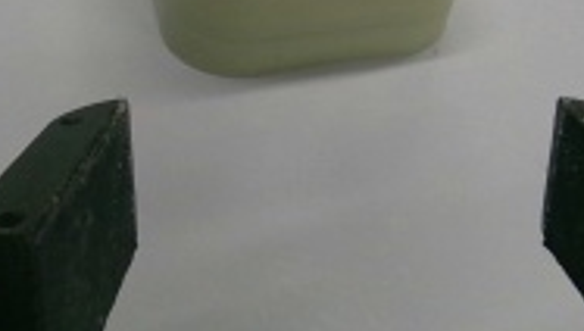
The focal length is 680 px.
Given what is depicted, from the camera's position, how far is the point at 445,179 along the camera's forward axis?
173 mm

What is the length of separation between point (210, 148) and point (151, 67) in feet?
0.10

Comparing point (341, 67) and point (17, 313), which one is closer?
point (17, 313)

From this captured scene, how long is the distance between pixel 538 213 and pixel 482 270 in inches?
0.92

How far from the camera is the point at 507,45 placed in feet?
0.67

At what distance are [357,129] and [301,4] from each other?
3.6cm

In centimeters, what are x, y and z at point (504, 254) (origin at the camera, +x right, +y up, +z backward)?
(5.0, -2.1, -16.4)

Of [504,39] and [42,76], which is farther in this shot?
[504,39]

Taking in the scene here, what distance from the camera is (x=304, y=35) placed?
176 millimetres

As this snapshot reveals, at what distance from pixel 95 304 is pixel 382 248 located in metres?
0.09

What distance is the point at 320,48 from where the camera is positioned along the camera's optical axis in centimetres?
18.2

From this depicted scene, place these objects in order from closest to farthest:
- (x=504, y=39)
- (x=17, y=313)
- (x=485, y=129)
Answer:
1. (x=17, y=313)
2. (x=485, y=129)
3. (x=504, y=39)

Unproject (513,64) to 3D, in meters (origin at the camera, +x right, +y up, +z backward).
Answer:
(0.065, 0.030, -0.199)

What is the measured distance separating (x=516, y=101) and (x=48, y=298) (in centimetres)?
15.3

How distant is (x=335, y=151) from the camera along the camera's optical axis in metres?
0.17

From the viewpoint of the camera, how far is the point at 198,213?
0.521 ft

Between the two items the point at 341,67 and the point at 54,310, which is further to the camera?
the point at 341,67

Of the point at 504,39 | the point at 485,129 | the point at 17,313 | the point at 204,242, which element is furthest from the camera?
the point at 504,39

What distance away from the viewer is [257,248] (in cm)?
15.6

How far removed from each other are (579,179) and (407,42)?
0.333 feet

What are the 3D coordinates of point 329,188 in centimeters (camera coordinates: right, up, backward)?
(0.9, -0.5, -16.7)

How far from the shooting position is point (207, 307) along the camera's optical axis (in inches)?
5.79

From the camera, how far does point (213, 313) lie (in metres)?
0.15
